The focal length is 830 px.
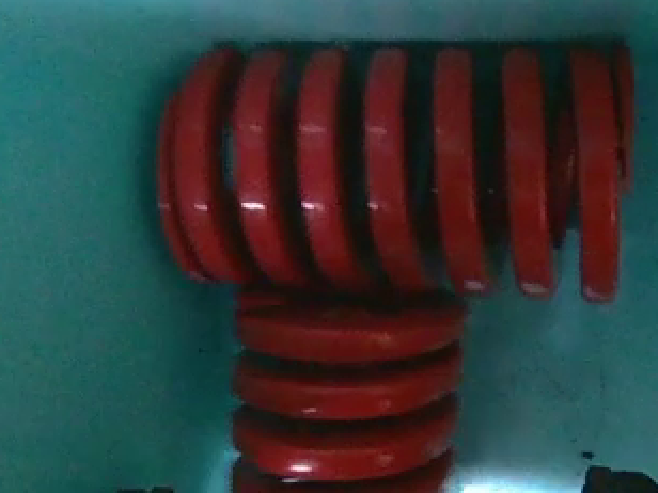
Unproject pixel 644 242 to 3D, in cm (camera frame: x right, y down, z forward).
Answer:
(4.2, -0.1, 11.0)

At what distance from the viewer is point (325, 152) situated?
0.10 m

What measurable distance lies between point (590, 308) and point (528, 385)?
0.01m

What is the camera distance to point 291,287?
105 mm

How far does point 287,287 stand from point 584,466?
5.0 centimetres

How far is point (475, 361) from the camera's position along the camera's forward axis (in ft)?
0.39

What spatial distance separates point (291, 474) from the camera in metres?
0.10

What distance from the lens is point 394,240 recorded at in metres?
0.10

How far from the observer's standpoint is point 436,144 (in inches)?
3.75

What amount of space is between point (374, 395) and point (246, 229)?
2.5 centimetres

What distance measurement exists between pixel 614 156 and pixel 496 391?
4.2 centimetres

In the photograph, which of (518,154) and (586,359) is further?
(586,359)

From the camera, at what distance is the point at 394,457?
10.2 cm

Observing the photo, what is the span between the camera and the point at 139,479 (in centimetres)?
10.3

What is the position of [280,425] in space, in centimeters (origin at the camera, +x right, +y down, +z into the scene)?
(-0.6, 2.2, 10.4)

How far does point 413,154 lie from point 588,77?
0.072ft

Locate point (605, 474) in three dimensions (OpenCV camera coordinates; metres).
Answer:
(0.029, 0.024, 0.086)

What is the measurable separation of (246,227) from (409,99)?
0.97 inches

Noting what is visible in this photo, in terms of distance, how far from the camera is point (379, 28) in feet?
0.31
